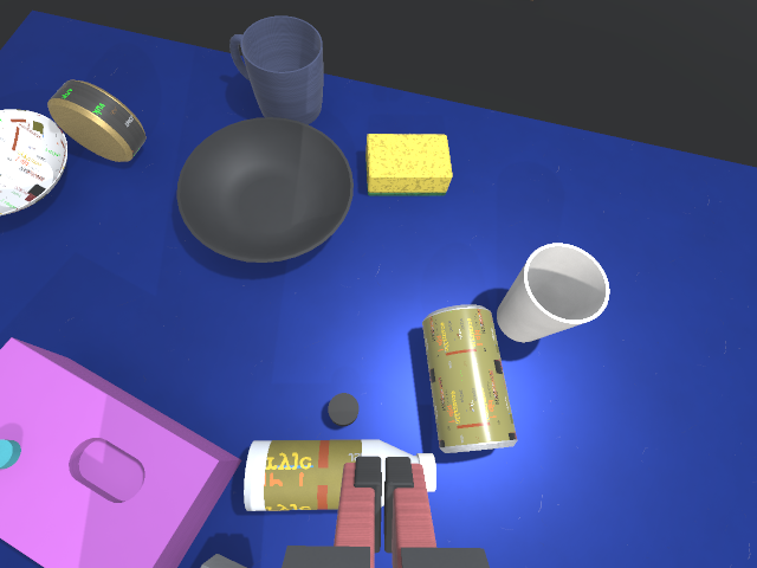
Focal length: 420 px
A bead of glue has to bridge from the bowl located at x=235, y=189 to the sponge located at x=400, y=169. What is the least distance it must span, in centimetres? Roughly 2.0 centimetres
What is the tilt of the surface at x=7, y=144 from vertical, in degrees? Roughly 47°
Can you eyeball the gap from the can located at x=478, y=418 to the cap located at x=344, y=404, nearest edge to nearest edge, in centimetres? Roughly 6.7 centimetres
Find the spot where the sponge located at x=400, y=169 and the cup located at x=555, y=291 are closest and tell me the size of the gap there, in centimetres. Roughly 13.6 centimetres
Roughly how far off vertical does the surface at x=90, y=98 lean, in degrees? Roughly 70°
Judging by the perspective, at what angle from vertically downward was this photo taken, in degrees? Roughly 23°
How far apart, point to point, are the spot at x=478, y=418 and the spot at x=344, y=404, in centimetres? Roughly 11.8 centimetres
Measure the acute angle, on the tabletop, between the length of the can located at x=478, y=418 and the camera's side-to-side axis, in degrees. Roughly 85°
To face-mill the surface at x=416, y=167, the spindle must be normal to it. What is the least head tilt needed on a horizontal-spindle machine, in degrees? Roughly 90°
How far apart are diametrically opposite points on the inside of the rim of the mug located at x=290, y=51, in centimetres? Roughly 8.3 centimetres
